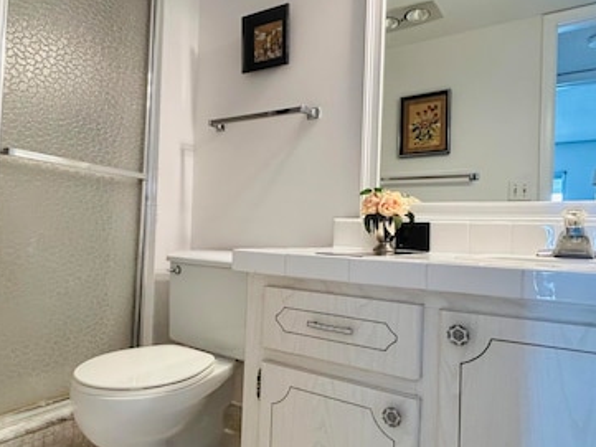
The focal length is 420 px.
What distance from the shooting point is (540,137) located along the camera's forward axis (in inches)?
49.2

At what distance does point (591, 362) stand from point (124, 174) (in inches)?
64.2

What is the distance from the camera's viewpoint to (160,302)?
5.97 feet

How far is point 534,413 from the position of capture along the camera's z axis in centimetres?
72

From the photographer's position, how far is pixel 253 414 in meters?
1.05

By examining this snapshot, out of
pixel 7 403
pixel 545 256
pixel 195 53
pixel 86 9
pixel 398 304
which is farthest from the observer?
pixel 195 53

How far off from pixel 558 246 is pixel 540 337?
48 cm

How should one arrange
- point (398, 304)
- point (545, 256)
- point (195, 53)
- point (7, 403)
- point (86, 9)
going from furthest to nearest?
1. point (195, 53)
2. point (86, 9)
3. point (7, 403)
4. point (545, 256)
5. point (398, 304)

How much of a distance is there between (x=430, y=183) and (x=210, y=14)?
1300 mm

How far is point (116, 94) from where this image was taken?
172 cm

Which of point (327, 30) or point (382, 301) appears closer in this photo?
point (382, 301)

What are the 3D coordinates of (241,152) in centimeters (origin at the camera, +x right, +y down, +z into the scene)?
(-25, -30, 181)

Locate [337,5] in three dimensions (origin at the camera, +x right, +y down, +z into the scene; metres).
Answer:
(0.14, -0.81, 1.60)

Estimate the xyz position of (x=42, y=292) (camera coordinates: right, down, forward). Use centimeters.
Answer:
(-92, 25, 148)

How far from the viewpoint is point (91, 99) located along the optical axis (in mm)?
1634

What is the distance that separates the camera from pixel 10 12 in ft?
4.53

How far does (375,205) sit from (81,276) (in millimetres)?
1149

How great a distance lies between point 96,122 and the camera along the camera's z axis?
1.65 m

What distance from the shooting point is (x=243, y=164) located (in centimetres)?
180

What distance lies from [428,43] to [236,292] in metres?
1.06

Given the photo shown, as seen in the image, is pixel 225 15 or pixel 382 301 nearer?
pixel 382 301

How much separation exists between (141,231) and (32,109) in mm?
622
